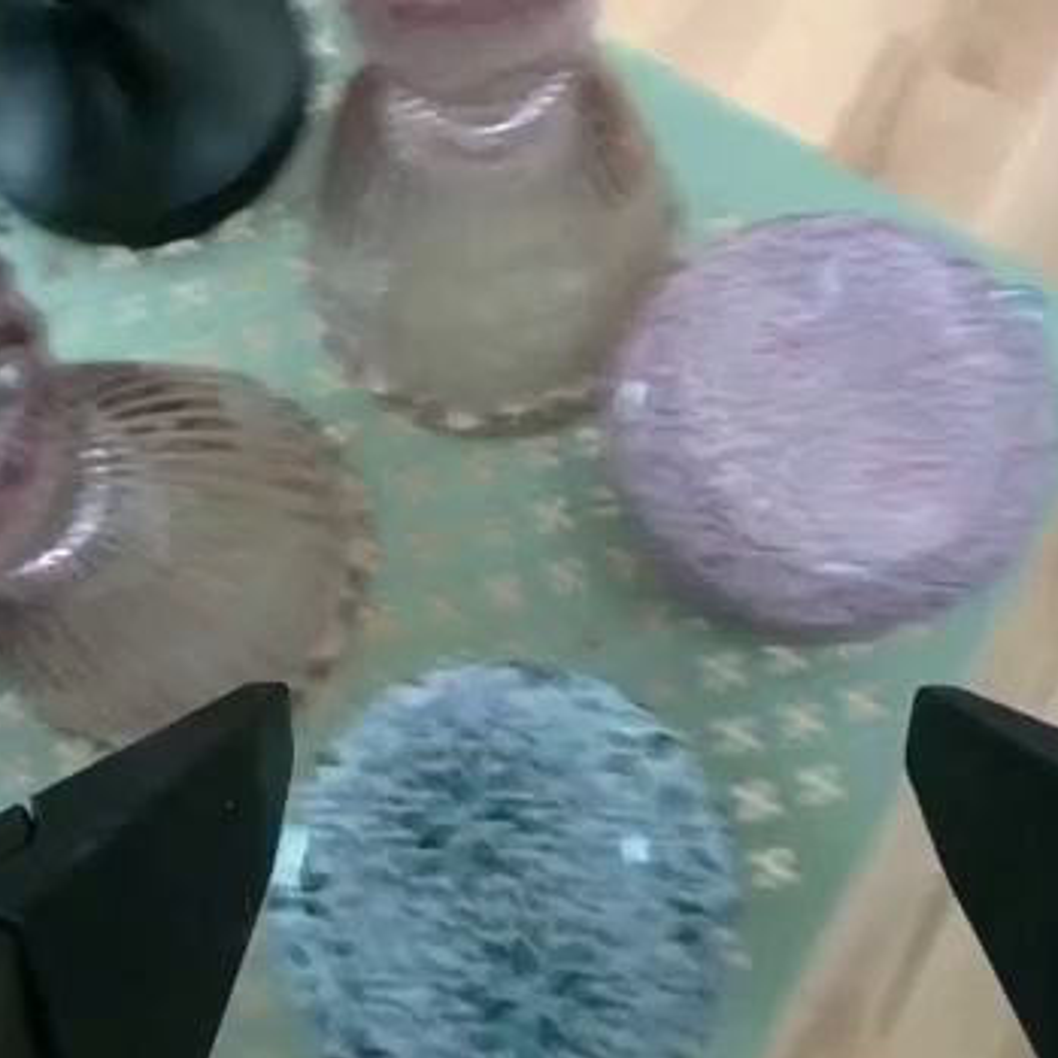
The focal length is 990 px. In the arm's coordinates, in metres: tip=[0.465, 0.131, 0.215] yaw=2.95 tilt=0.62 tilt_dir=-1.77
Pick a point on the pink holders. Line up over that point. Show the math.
Pink holders: pixel (838, 419)
Going straight down, the gripper lands at: (594, 741)
Offset right in the image ≈ 0.033 m
Offset up in the image ≈ 0.043 m
Image right, in the arm's axes = (cos(yaw), sin(yaw)) = (cos(2.95), sin(2.95)) = (-0.982, 0.190)
Image up, in the arm's axes = (-sin(yaw), cos(yaw)) = (-0.190, -0.982)
Move = offset right × image right + offset up × image up = 0.033 × (-0.982, 0.190) + 0.043 × (-0.190, -0.982) = (-0.041, -0.036) m
New position = tip + move = (0.465, 0.131) + (-0.041, -0.036) = (0.424, 0.095) m
Distance to move = √((-0.041)² + (-0.036)²) = 0.055 m
Lined up already (within 0.02 m)? 0.055 ≥ 0.02, so no
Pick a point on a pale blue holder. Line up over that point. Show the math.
Pale blue holder: pixel (510, 874)
Going straight down, the gripper lands at: (594, 741)
Offset right in the image ≈ -0.011 m
Offset up in the image ≈ -0.016 m
Image right, in the arm's axes = (cos(yaw), sin(yaw)) = (cos(2.95), sin(2.95)) = (-0.982, 0.190)
Image up, in the arm's axes = (-sin(yaw), cos(yaw)) = (-0.190, -0.982)
Move = offset right × image right + offset up × image up = -0.011 × (-0.982, 0.190) + (-0.016) × (-0.190, -0.982) = (0.014, 0.014) m
New position = tip + move = (0.465, 0.131) + (0.014, 0.014) = (0.479, 0.145) m
Distance to move = √(0.014² + 0.014²) = 0.01980 m
Lined up already (within 0.02 m)? 0.01980 < 0.02, so yes
